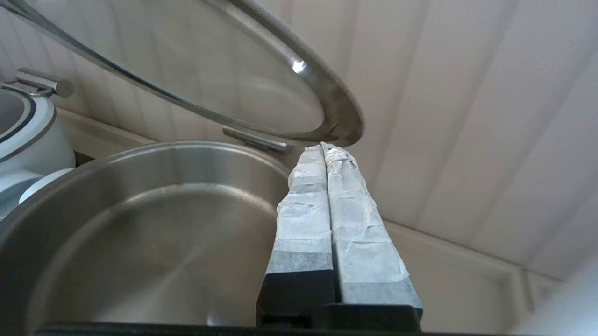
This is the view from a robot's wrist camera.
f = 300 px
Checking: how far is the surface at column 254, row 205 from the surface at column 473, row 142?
29.9 cm
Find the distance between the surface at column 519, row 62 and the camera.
28.3 cm
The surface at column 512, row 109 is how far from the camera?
30.7 cm
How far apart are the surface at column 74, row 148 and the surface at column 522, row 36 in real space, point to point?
71.4 cm
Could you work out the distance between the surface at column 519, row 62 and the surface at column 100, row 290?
50.9 cm
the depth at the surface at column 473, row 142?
34.1 cm
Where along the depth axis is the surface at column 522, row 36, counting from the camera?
27.1 cm
